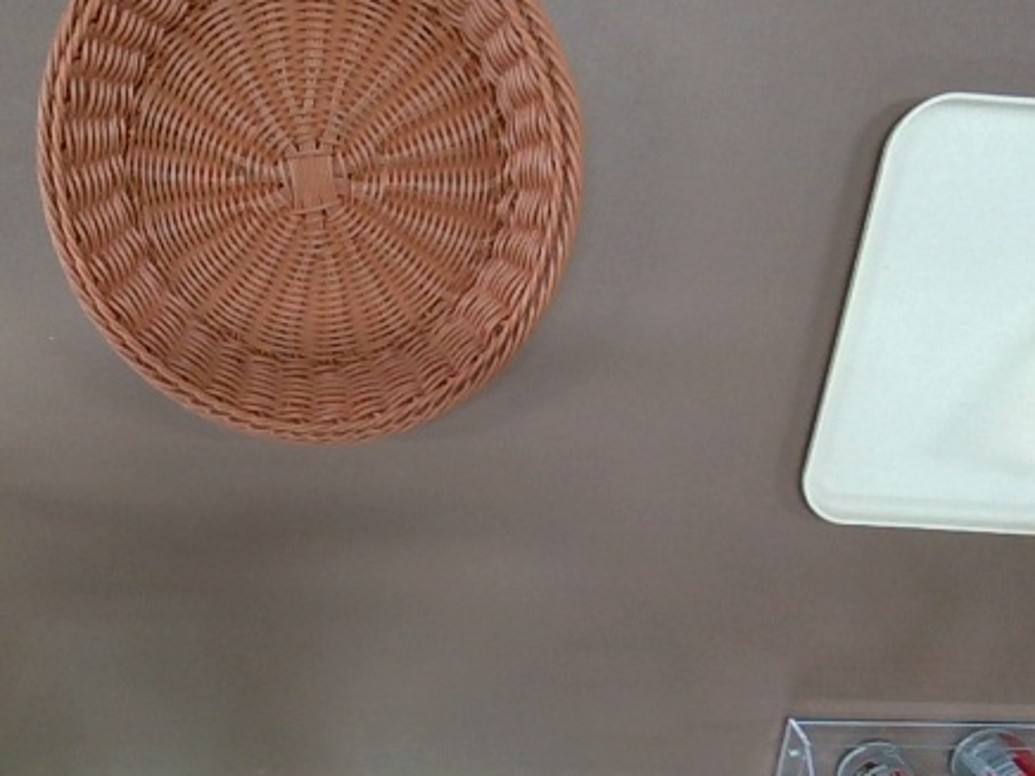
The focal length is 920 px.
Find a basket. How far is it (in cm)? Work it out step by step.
Position in the image: (312, 148)
Endpoints: (43, 193), (580, 193)
Size in the image = 580 - 43 = 537 px
Actual size ≈ 29.1 cm
Distance from the camera = focal length · actual size / size in the image = 920 · 29.1 / 537 = 49.9 cm
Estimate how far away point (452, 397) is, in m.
0.540
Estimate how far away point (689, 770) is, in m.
0.717
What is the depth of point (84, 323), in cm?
57.8
